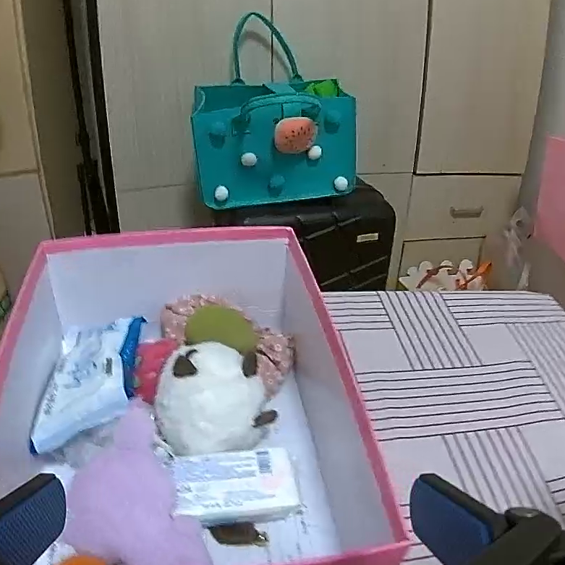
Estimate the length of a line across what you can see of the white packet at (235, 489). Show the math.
Real size ≈ 4.3 cm
Edge pixels: (232, 452), (239, 522)
Size in the image = √((239 − 232)² + (522 − 452)²) = 70 px
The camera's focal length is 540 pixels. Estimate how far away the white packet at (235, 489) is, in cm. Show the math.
Distance = focal length × real size ÷ size in the image = 540 × 4.3 ÷ 70 = 33.2 cm
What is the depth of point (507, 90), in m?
1.041
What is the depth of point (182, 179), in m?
1.082
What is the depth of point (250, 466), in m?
0.322
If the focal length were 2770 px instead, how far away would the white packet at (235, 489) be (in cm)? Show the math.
Distance = focal length × real size ÷ size in the image = 2770 × 4.3 ÷ 70 = 170.2 cm
